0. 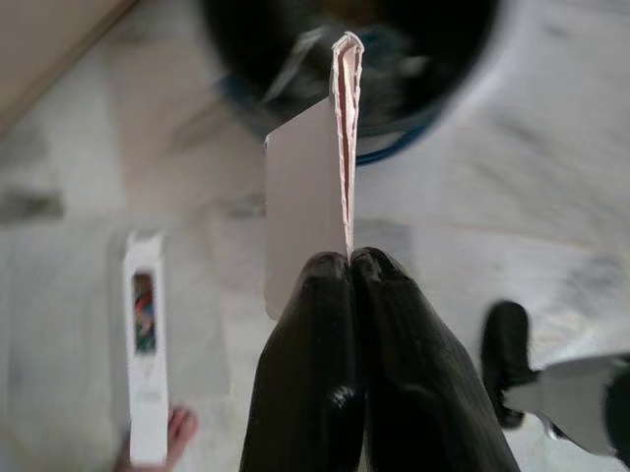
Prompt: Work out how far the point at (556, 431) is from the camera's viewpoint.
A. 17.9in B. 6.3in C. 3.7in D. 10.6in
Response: A.

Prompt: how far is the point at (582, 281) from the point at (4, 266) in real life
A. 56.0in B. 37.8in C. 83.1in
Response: B.

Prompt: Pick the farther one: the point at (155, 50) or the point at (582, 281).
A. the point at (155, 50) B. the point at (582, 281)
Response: A.

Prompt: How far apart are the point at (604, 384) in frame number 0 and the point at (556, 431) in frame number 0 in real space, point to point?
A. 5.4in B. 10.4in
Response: A.

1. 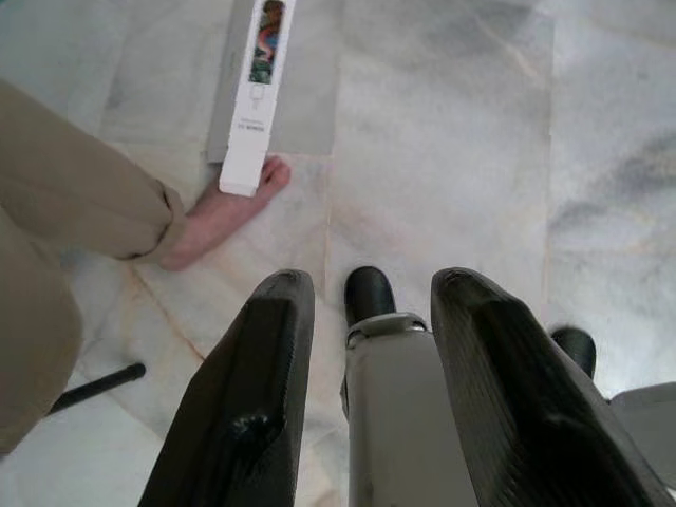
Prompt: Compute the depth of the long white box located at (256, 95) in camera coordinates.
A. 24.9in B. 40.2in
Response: A.

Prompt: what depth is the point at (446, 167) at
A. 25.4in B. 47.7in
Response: A.

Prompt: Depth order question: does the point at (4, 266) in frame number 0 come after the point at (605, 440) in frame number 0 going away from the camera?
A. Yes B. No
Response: A.

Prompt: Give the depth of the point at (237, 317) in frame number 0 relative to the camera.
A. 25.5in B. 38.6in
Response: A.

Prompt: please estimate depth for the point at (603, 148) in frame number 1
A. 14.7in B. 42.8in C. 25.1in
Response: C.

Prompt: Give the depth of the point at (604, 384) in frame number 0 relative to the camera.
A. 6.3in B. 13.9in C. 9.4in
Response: B.

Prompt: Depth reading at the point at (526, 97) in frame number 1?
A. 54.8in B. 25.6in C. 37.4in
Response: B.

